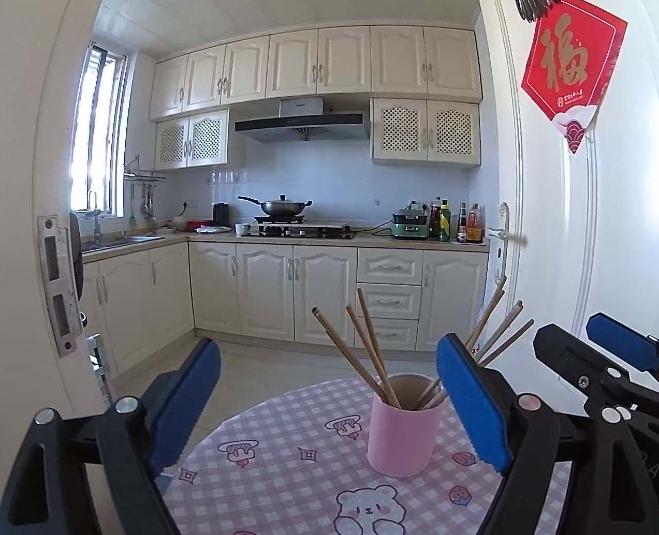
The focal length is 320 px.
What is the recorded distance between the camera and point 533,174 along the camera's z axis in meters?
0.683

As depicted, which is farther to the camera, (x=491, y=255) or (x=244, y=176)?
(x=244, y=176)

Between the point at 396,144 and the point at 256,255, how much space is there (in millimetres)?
1191

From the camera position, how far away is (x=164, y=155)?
2.346 m

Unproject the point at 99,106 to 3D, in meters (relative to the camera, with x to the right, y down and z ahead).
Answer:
(-1.763, -1.201, 1.737)

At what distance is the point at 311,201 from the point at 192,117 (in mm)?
1216

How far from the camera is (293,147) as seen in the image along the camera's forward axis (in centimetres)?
240.8

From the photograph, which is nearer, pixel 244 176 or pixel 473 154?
pixel 473 154

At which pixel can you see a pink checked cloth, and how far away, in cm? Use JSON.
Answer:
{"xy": [273, 492], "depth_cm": 28.7}

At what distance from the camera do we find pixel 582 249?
1.633ft

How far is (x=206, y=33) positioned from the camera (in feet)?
5.914

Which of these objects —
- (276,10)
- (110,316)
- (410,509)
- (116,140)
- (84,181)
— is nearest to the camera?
(410,509)

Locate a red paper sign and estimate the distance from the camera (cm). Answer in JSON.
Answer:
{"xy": [571, 64], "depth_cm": 42.2}

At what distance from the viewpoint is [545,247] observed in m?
0.648

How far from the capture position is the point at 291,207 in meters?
2.199

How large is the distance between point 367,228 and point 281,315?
0.897 m

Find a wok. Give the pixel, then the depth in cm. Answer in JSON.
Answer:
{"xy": [280, 205], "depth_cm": 218.5}

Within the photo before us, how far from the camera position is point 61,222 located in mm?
234

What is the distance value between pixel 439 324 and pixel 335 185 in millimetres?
1282

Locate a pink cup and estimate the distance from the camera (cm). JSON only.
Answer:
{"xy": [403, 437], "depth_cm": 29.9}

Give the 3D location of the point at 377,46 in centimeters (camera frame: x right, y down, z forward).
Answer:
(32.4, -148.4, 176.9)

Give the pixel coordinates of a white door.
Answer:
(636, 244)
